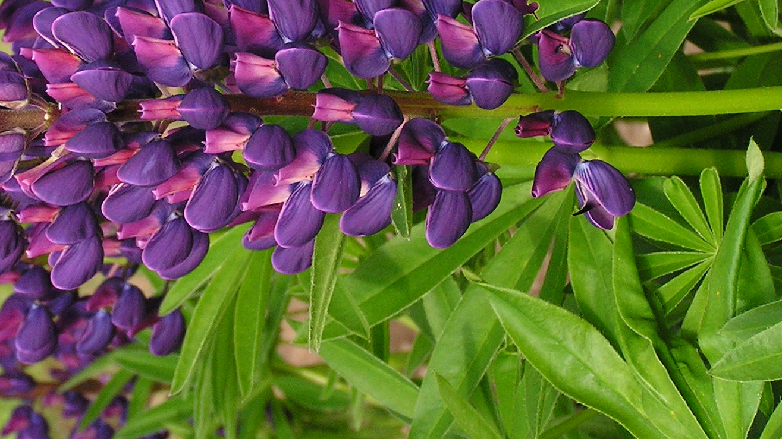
Operator: How long would the individual pea-shaped flower located at (589, 185) be if I held it up to a ruler?
Robot: 25 millimetres.
Operator: Looking at the individual pea-shaped flower located at (589, 185), how wide is it?
Robot: 14 millimetres.
Operator: Can you measure the individual pea-shaped flower located at (589, 185) to the green leaflet located at (602, 380)?
Robot: 55 millimetres.
